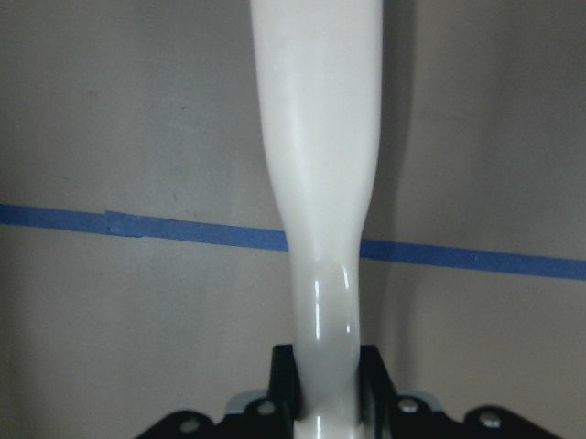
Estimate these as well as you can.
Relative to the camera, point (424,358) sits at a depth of 8.4 inches.
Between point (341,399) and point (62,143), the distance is 6.2 inches.
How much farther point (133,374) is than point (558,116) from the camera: 1.3 inches.
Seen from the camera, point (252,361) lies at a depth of 8.4 inches.
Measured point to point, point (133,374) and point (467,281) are 6.9 inches apart.
